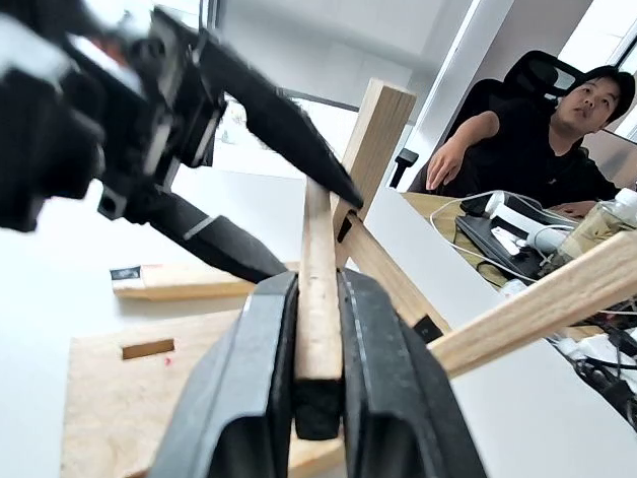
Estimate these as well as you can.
<question>Report the depth value at the thin wooden crossbar seen at 319,260. Give it in meters.</question>
<answer>0.102</answer>
<question>which one is more distant point 278,121 or point 12,281</question>
<answer>point 12,281</answer>
<question>Are the camera and point 52,272 separated by more than 0.67 m?</question>
<answer>No</answer>
<question>From this vantage point, how far off is point 311,192 in meters?</question>
<answer>0.142</answer>
<question>What's farther from the viewpoint: point 622,446 or point 292,374?</question>
<answer>point 622,446</answer>
<question>Give me the depth of point 566,438. Give it in meters.</question>
<answer>0.319</answer>
<question>What is the Euclidean distance between point 311,192 and the thin wooden crossbar seen at 319,260 in meters?</question>
<answer>0.049</answer>
<question>What's the length of the vector from point 566,438 to point 292,374 in meters?</question>
<answer>0.415</answer>
